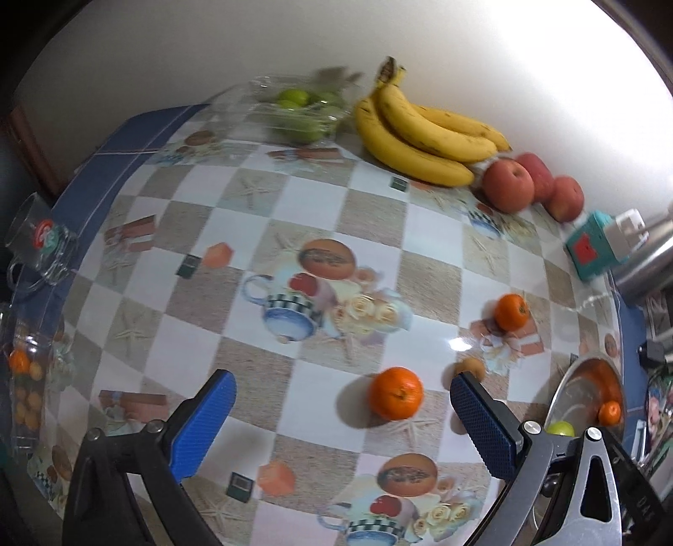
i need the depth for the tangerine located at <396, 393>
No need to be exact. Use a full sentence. The z-distance from the camera to the tangerine located at <396, 393> is 16 centimetres.
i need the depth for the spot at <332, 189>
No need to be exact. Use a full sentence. The z-distance from the camera to the spot at <332, 189> is 26 centimetres.
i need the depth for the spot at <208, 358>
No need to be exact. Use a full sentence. The z-distance from the camera to the spot at <208, 358> is 19 centimetres.
